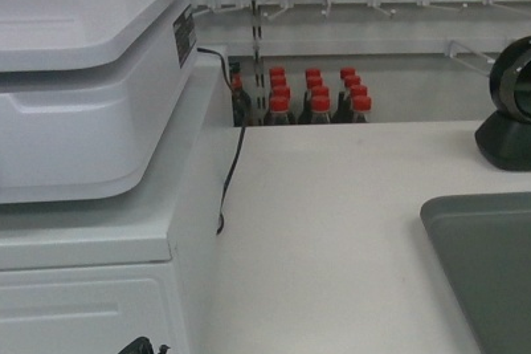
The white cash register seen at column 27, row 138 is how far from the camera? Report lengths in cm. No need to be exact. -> 24
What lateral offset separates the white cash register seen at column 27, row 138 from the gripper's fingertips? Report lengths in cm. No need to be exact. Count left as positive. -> 14
